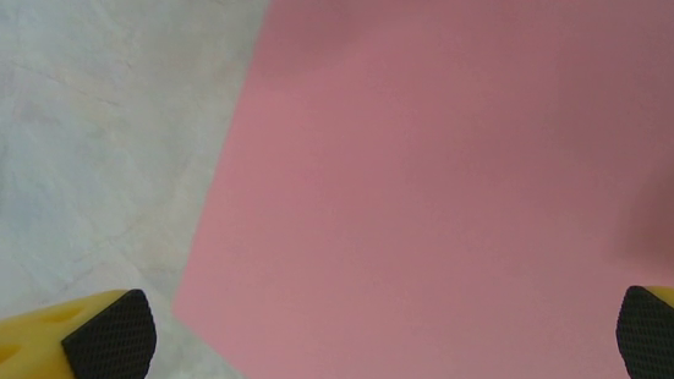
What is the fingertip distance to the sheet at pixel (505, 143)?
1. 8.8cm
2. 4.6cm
2
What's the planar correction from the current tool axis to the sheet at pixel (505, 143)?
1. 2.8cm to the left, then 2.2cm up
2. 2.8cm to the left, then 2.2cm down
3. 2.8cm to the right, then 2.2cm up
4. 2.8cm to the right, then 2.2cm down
3
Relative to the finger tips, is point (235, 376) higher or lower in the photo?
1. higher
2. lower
2
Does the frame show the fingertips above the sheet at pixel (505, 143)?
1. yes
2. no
2
